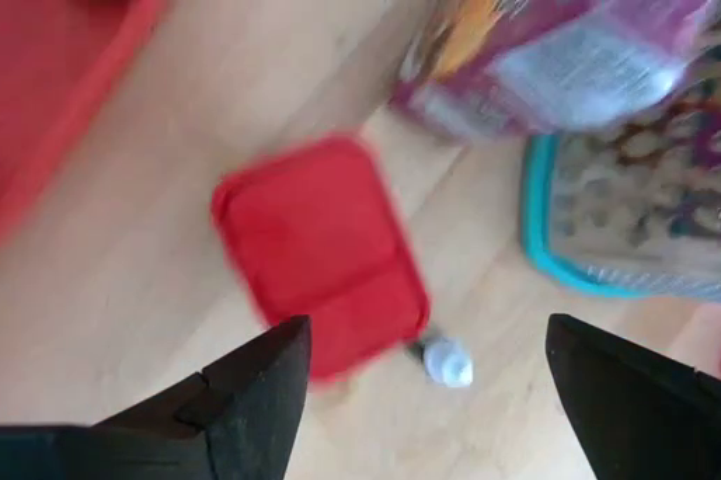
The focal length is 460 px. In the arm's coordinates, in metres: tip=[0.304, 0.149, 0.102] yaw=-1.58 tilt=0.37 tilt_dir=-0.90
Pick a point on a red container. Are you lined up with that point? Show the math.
Red container: at (32, 55)
Where the gripper would land: (392, 307)
Gap right in the picture ≈ -0.112 m
Gap up in the picture ≈ 0.082 m
Picture right, in the arm's axes = (cos(yaw), sin(yaw)) = (cos(-1.58), sin(-1.58)) = (-0.009, -1.000)
Picture up, in the arm's axes = (-sin(yaw), cos(yaw)) = (1.000, -0.009)
Move = gap right × picture right + gap up × picture up = -0.112 × (-0.009, -1.000) + 0.082 × (1.000, -0.009) = (0.083, 0.111) m
New position = tip + move = (0.304, 0.149) + (0.083, 0.111) = (0.387, 0.260) m
Length of the move = √(0.083² + 0.111²) = 0.139 m
Lined up (within 0.02 m)? 0.139 ≥ 0.02, so no
